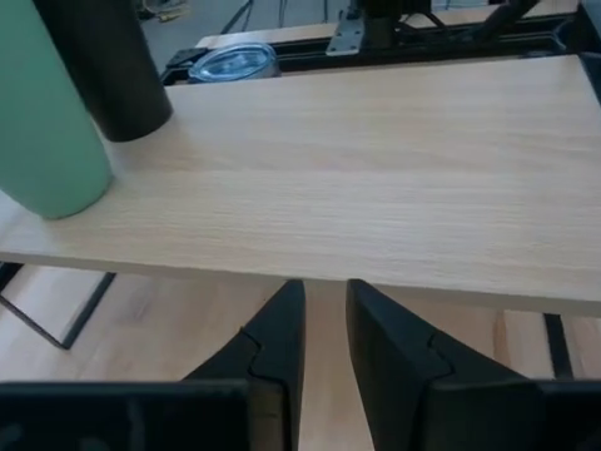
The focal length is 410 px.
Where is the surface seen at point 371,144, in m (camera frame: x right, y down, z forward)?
(0.042, -0.049, 0.246)

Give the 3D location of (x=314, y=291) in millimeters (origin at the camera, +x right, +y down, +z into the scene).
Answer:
(7, 31, 192)

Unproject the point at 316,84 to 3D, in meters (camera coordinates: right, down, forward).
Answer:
(0.012, -0.108, 0.311)

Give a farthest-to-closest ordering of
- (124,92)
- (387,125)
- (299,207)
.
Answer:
(124,92) > (387,125) > (299,207)

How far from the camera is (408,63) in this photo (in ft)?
1.956

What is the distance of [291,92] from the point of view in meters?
0.310

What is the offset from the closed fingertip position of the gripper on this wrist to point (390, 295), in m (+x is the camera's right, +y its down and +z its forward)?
(0.033, 0.011, 0.071)

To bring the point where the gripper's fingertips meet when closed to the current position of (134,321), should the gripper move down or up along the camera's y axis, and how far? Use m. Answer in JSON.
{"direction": "down", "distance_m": 0.069}

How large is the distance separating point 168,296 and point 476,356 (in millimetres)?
357

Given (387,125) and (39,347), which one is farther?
(39,347)

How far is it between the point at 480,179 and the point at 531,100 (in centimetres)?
7.8

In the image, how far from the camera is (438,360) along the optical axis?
2.51 inches

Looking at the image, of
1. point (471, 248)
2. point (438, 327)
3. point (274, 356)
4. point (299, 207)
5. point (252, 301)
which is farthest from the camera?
point (252, 301)

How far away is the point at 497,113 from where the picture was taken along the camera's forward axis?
245 mm

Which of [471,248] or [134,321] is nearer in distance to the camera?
[471,248]

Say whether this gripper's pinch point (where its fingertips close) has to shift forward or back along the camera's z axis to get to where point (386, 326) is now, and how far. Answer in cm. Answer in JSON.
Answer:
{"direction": "back", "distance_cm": 3.3}

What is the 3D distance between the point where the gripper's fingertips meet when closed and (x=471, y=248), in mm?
100

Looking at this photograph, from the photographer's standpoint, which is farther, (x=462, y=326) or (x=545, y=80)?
(x=462, y=326)

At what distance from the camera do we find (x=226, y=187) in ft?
0.803

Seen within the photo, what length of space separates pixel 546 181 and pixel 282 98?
186mm

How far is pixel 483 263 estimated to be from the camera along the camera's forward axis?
0.576ft

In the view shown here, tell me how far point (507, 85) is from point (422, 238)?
0.463ft

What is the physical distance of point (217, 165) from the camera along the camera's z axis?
26.2 centimetres

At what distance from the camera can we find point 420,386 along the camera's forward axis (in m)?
0.060

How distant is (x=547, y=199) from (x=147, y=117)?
0.870 ft

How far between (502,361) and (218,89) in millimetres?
301

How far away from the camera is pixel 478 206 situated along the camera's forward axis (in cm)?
19.7
